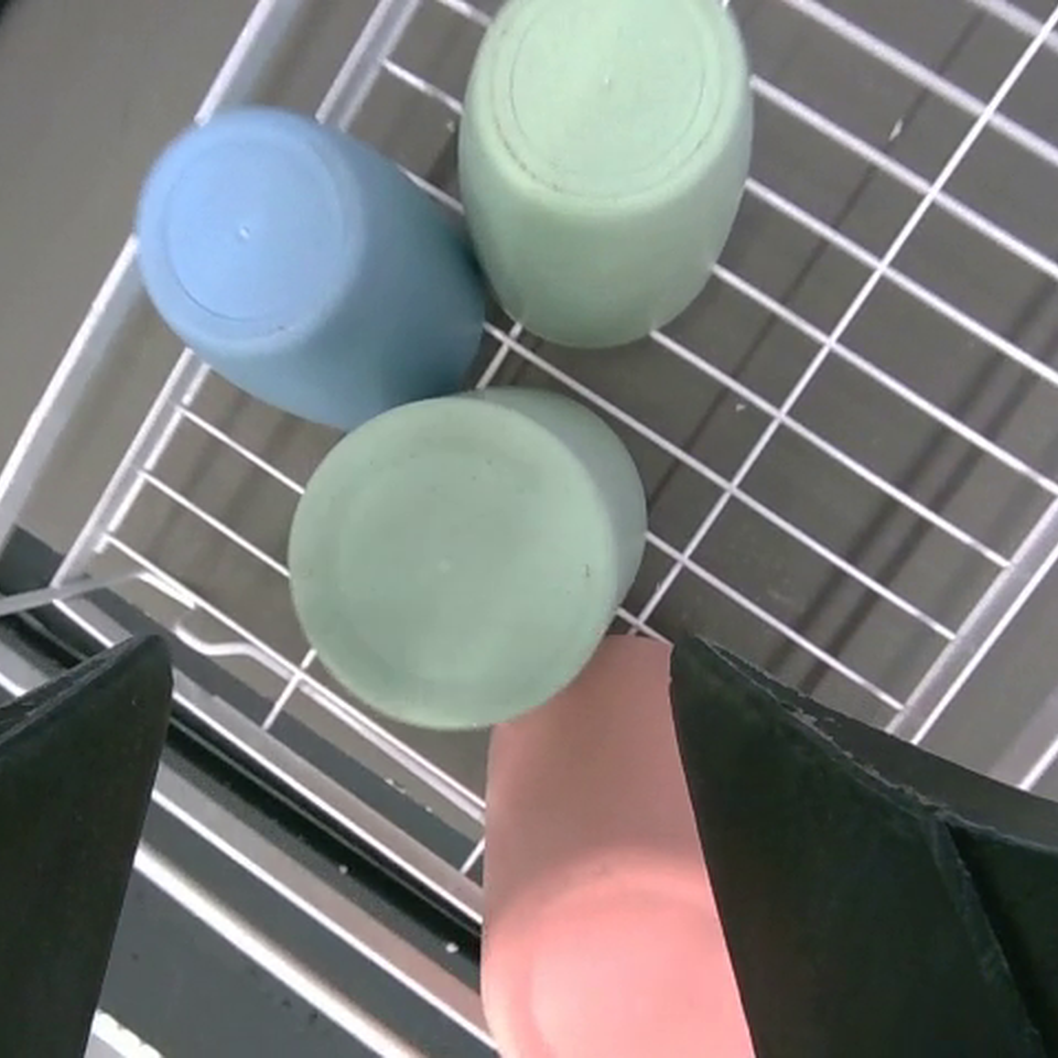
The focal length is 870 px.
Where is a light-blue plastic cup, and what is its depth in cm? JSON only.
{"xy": [298, 265], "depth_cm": 17.8}
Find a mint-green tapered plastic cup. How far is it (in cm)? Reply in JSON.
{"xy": [463, 552], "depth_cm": 15.2}
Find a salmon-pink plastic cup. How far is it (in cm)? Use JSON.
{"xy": [618, 882], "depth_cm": 15.1}
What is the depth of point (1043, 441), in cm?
29.4
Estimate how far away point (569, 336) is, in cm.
26.3
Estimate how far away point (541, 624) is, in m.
0.150
